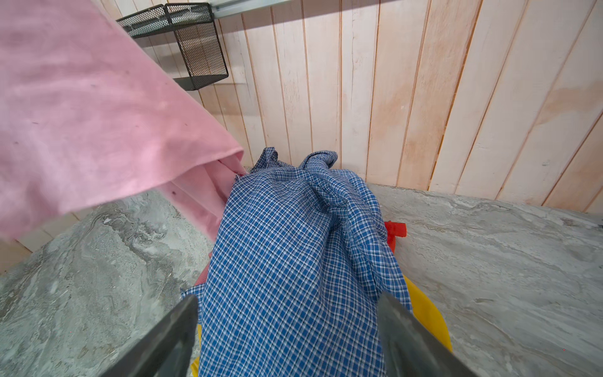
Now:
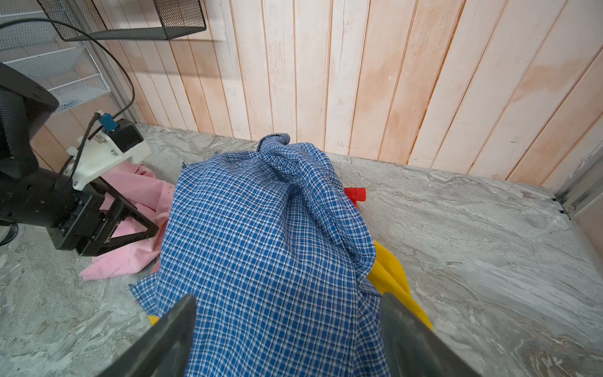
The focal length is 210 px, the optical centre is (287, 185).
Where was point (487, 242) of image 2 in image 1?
[522, 277]
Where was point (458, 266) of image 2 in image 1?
[489, 304]
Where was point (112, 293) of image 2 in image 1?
[142, 321]
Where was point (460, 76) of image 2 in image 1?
[476, 102]
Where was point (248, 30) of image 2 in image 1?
[265, 73]
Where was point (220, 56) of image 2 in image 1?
[240, 96]
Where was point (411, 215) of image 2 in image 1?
[434, 245]
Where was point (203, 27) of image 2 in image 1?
[226, 74]
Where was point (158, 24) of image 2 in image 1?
[187, 74]
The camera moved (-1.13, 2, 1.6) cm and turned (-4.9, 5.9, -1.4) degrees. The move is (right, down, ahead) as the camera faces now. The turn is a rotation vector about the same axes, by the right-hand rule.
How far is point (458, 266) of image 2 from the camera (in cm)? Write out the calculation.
In image 1: (489, 304)
Lens distortion: small, but non-square pixels can throw off triangulation
Estimated depth ≈ 30.8 cm
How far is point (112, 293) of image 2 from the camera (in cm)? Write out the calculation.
In image 1: (142, 321)
Lens distortion: small, but non-square pixels can throw off triangulation
Estimated depth ≈ 32.1 cm
